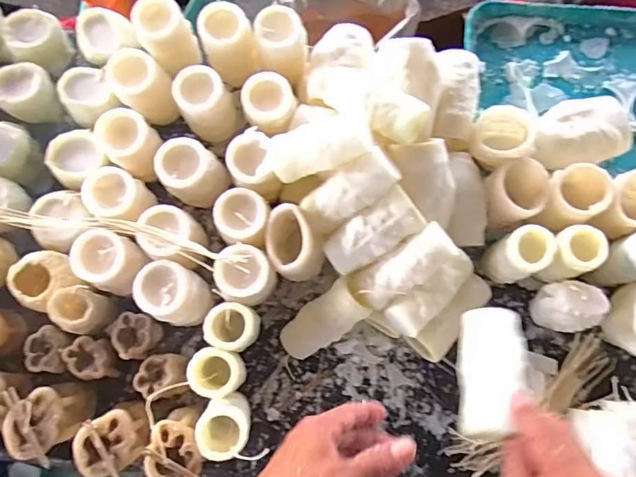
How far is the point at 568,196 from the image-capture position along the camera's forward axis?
57.9 centimetres

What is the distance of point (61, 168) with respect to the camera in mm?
597

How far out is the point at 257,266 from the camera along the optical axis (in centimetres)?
52.6

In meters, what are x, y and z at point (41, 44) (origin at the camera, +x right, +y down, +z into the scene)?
(-0.367, -0.258, 0.638)

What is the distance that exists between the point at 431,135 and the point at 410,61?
0.09 metres

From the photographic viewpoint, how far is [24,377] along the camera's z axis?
57.6 centimetres

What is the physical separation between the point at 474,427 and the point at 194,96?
0.47m

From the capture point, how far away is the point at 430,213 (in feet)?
1.78

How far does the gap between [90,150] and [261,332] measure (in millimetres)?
312

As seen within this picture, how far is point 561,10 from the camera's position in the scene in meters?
0.67

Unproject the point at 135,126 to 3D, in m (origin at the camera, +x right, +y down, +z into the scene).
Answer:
(-0.212, -0.131, 0.558)

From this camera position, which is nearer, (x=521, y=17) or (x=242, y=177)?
(x=242, y=177)

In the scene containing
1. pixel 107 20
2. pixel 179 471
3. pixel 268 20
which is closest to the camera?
pixel 179 471

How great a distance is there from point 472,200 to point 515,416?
261mm

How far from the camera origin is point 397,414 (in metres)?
0.58

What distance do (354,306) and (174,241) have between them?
0.21 meters

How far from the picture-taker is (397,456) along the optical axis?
0.35 metres

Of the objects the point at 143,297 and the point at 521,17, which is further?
the point at 521,17

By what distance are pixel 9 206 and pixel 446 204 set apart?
0.52m

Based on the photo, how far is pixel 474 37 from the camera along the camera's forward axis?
66.9 centimetres

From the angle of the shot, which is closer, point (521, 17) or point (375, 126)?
point (375, 126)

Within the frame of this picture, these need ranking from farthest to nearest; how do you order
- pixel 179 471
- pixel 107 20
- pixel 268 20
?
pixel 107 20 → pixel 268 20 → pixel 179 471

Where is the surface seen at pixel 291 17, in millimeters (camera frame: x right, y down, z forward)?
(-32, -267, 576)
